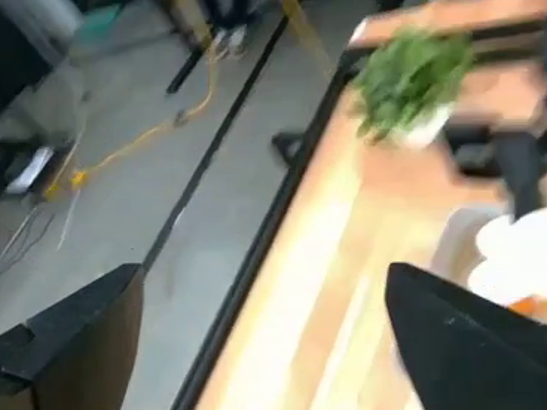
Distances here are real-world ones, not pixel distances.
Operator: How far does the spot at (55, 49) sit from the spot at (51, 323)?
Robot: 5.46 metres
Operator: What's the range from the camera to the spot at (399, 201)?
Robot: 0.66 metres
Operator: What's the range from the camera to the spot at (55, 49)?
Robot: 4.77 metres
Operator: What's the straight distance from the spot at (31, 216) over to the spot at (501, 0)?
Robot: 2.96 metres
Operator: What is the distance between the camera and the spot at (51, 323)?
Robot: 0.07 metres
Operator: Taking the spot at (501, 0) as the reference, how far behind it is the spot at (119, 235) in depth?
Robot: 1.64 metres
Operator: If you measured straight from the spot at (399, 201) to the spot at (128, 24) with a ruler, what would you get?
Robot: 4.48 metres
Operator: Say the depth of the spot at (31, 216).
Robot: 3.00 metres
